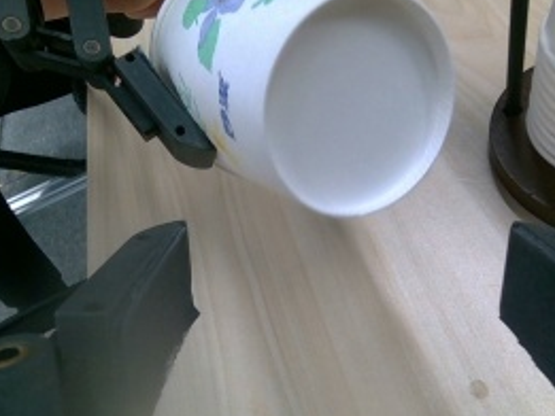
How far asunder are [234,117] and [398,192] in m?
0.046

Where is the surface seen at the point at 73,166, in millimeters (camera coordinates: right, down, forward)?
(-570, -115, 1336)

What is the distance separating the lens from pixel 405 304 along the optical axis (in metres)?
0.183

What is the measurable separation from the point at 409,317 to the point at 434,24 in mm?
114

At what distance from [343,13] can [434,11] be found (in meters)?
0.218

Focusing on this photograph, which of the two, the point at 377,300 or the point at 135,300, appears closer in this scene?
the point at 135,300

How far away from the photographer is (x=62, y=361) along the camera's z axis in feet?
0.217

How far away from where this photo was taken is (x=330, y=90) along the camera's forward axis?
0.107 meters

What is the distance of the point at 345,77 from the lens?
10.7 centimetres

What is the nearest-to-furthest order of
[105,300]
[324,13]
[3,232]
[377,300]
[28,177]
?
[105,300] < [324,13] < [377,300] < [3,232] < [28,177]

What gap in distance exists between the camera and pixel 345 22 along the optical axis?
0.102m

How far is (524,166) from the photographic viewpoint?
18.8 centimetres

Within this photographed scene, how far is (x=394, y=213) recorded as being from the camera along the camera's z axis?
0.209m

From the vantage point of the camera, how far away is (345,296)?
0.634 ft

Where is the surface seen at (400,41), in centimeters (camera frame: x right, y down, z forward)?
(2.9, -3.9, 10.8)

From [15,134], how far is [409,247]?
66.86 inches

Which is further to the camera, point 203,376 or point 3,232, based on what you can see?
point 3,232

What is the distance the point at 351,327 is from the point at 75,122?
154.1 cm

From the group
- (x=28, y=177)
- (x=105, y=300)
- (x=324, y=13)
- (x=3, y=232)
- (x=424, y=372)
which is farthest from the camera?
(x=28, y=177)

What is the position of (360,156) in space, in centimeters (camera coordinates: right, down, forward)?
(2.1, -1.3, 11.5)

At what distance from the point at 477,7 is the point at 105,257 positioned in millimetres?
261

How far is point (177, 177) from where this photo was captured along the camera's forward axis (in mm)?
270

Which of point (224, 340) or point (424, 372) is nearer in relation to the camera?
point (424, 372)
